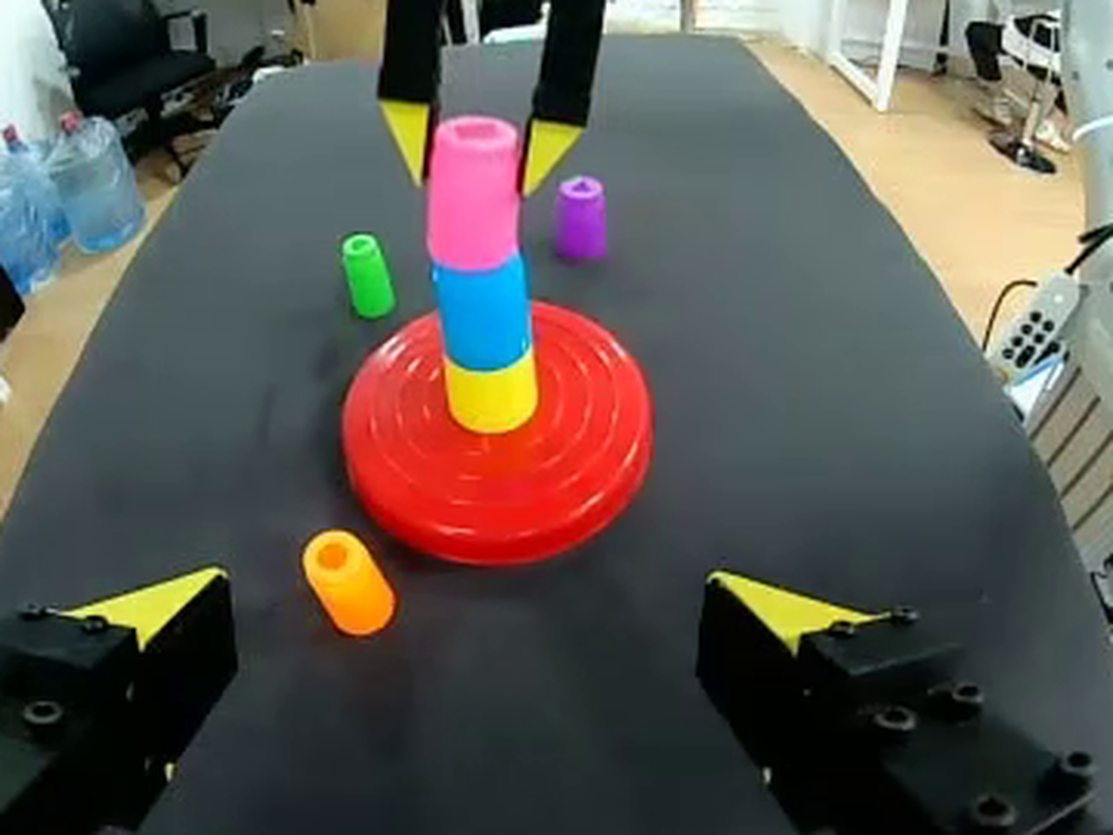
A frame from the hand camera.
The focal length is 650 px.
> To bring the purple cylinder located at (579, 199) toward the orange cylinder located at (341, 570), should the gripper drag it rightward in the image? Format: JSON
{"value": "no"}
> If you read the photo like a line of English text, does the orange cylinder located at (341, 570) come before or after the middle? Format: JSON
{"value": "before"}
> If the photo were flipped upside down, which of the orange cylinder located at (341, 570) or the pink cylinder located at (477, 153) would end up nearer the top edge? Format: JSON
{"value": "the orange cylinder"}
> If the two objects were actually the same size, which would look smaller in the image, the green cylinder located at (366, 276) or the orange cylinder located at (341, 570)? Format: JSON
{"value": "the green cylinder"}
